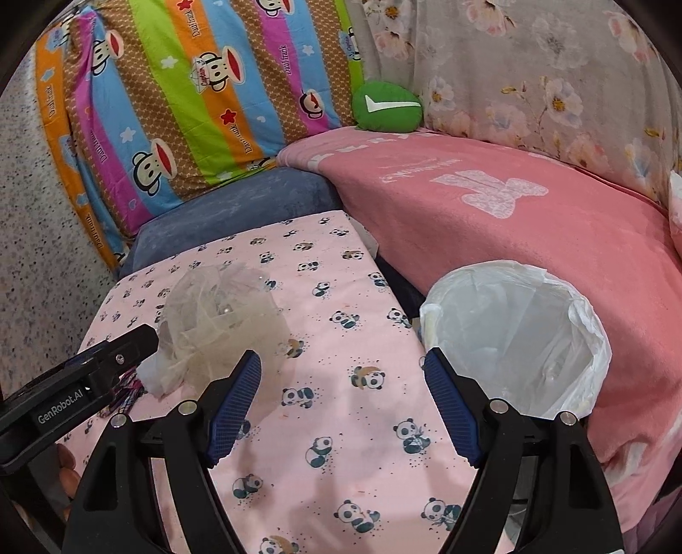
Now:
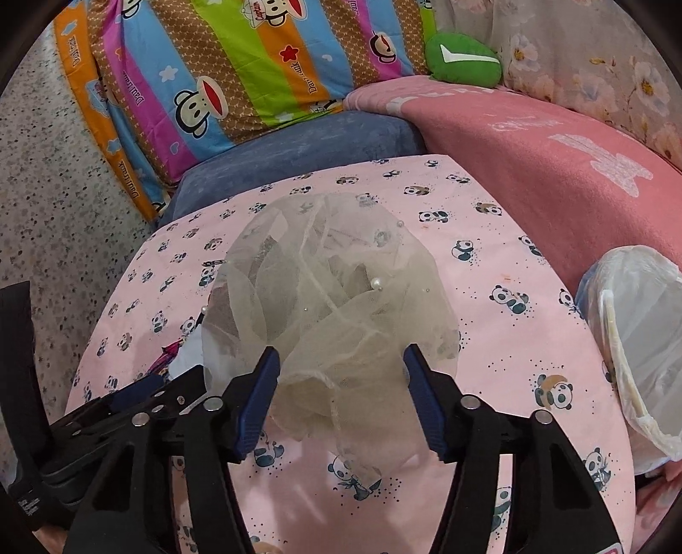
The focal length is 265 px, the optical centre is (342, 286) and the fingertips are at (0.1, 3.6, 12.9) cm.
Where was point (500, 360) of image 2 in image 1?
[328, 357]
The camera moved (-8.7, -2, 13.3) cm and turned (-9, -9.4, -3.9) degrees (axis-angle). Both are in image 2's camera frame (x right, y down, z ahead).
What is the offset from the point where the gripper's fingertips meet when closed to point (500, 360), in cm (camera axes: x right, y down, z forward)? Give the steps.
Same point in image 1: (328, 357)
Lens distortion: too large to triangulate
Estimated depth ~ 16.3 cm
Right of the camera ~ 11.5 cm
Down from the camera ~ 5.4 cm
Offset = (right, down, depth) - fingertips = (11.5, 5.4, 16.3) - (0.1, 3.6, 12.9) = (11.4, 1.8, 3.4) cm
If I closed now, would that point be between the fingertips? no
